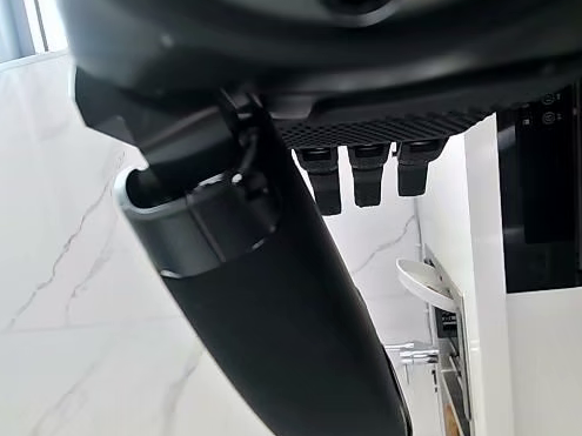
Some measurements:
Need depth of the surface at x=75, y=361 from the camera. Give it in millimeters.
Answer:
802 millimeters, roughly.
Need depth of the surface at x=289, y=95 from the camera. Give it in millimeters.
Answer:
58 millimeters, roughly.
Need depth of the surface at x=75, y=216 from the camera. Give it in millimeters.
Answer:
790 millimeters, roughly.
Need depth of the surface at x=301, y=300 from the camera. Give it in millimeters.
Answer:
63 millimeters, roughly.
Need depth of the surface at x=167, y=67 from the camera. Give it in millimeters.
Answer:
53 millimeters, roughly.
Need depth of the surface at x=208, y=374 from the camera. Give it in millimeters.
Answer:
754 millimeters, roughly.
